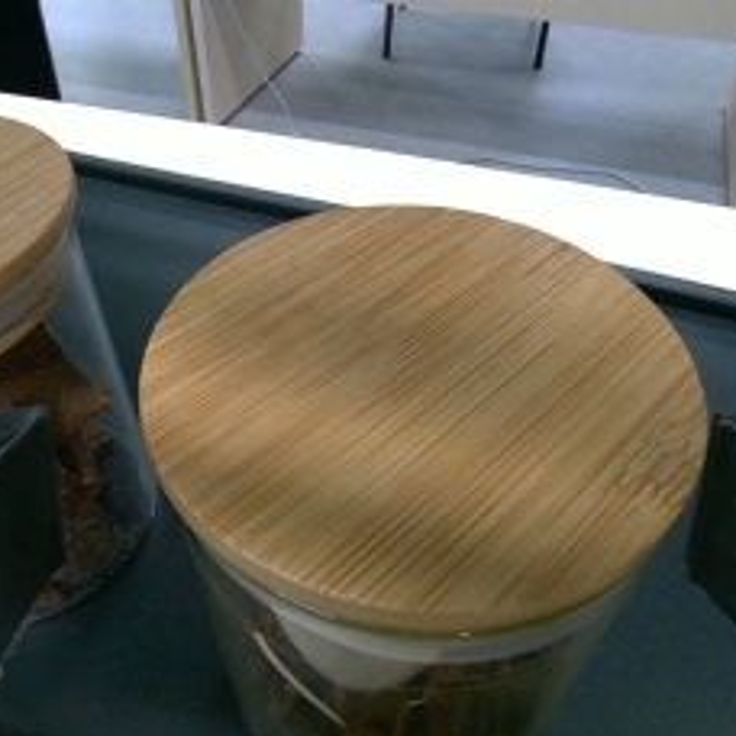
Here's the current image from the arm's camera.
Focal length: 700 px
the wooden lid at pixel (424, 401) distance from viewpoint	3 inches
